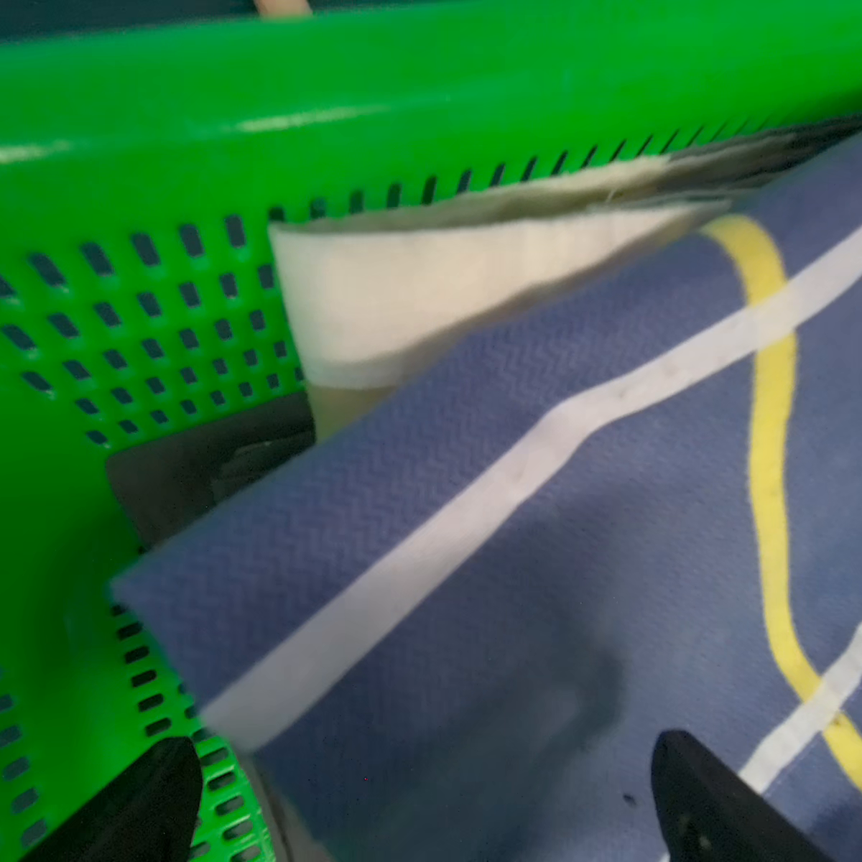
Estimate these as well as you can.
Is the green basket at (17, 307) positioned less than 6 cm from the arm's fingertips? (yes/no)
no
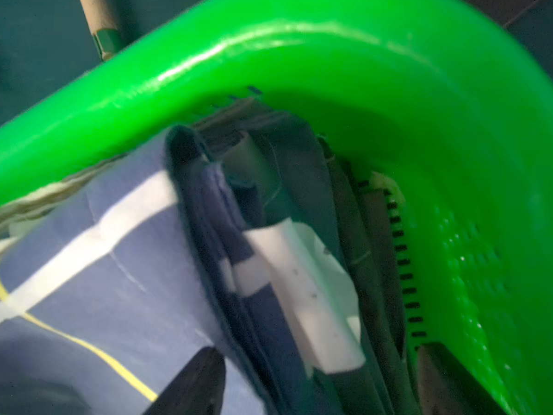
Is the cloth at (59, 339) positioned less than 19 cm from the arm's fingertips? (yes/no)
yes
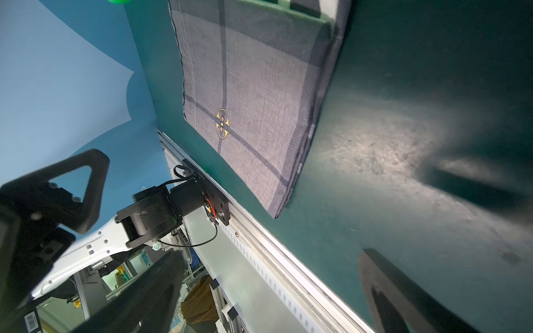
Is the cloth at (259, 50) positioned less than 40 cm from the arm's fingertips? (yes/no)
yes
